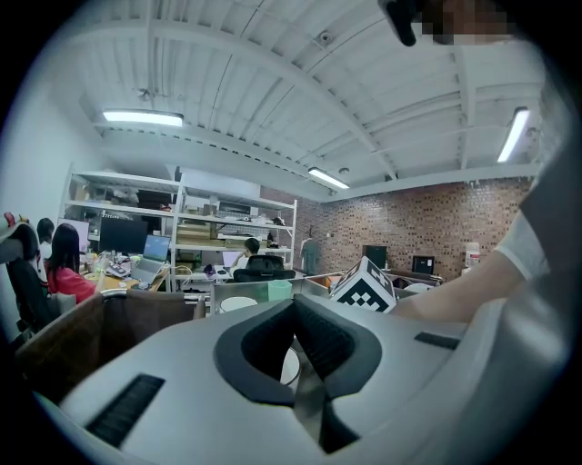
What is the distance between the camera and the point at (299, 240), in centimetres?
Its depth is about 511.1 cm.
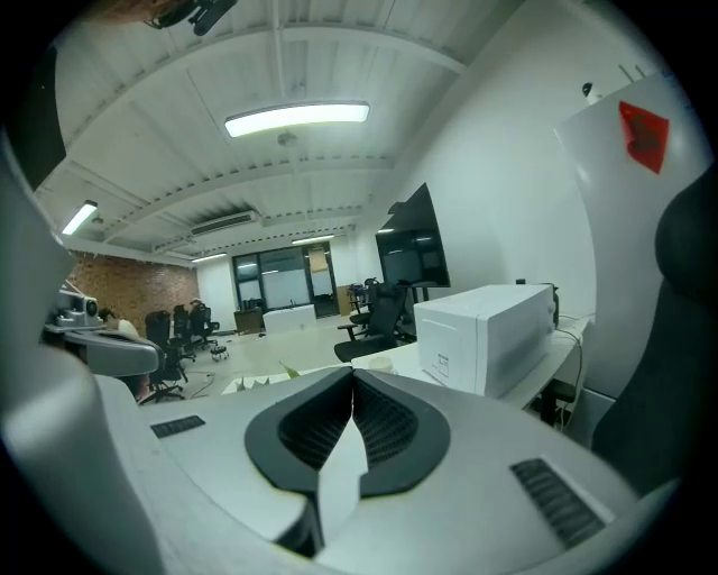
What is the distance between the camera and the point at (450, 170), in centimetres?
Its depth is about 127.0 cm.
